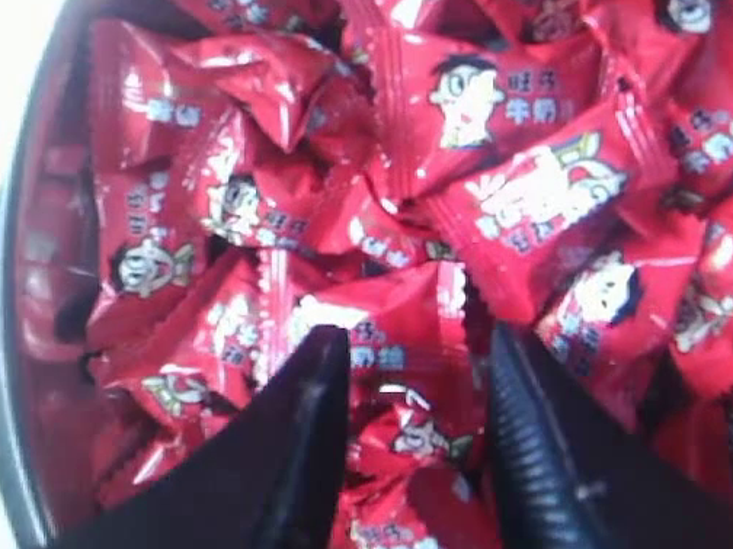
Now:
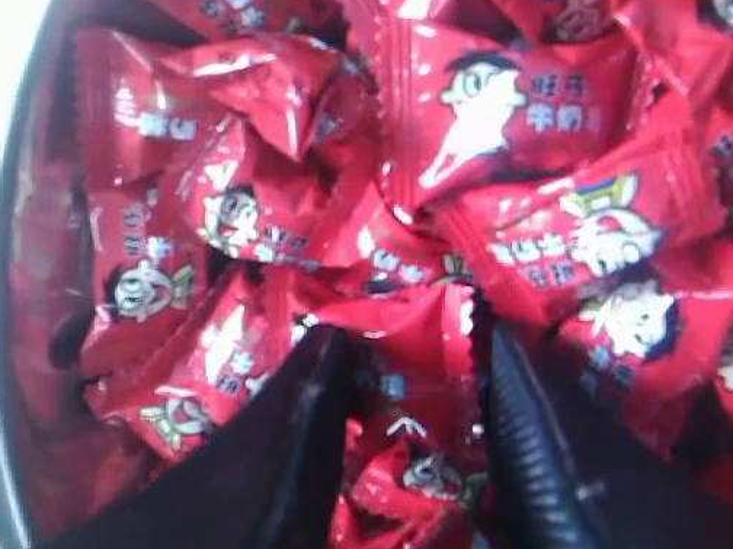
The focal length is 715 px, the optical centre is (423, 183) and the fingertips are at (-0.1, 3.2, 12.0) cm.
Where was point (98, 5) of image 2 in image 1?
out of view
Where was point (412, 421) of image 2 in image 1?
[404, 388]
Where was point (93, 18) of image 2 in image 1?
[108, 9]
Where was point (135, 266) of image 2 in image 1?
[140, 244]
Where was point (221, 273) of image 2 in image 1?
[222, 254]
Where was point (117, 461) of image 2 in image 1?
[116, 427]
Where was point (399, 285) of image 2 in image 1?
[387, 269]
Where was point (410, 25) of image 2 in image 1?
[400, 34]
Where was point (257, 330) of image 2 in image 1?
[260, 306]
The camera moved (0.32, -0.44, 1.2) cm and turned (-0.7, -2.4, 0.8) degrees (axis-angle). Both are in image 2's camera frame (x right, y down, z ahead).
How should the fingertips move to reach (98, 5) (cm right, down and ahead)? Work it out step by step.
Match in image 1: out of view, so can't triangulate
Estimated depth ~ 12.1 cm
Right of the camera = (x - centre x) * depth / focal length = (98 - 423) * 12.1 / 715 = -5.5 cm
Down from the camera = (y - centre y) * depth / focal length = (5 - 183) * 12.1 / 715 = -3.0 cm
From the fingertips = (right, down, depth) - fingertips = (-5.5, -3.0, 12.1) - (-0.1, 3.2, 12.0) = (-5.4, -6.2, 0.1) cm
Between the fingers? no
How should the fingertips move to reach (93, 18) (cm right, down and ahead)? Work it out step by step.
Match in image 1: (108, 9)
Lens distortion: small
Without the rotation = (108, 9) rotated by (0.7, 2.4, -0.8) degrees = (140, 7)
Disparity in x = 140 - 93 = 47 px
Pixels from centre = 140 - 423 = -283 px
Depth = (focal length * move right - pixels from centre * move ahead) / disparity = (715 * 0.32 - (-283) * 1.2) / 47 = (228.8 - (-339.6)) / 47 = 568.4 / 47 = 12.1 cm
Right of the camera = (x - centre x) * depth / focal length = (93 - 423) * 12.1 / 715 = -5.6 cm
Down from the camera = (y - centre y) * depth / focal length = (18 - 183) * 12.1 / 715 = -2.8 cm
From the fingertips = (right, down, depth) - fingertips = (-5.6, -2.8, 12.1) - (-0.1, 3.2, 12.0) = (-5.5, -6.0, 0.1) cm
Between the fingers? no
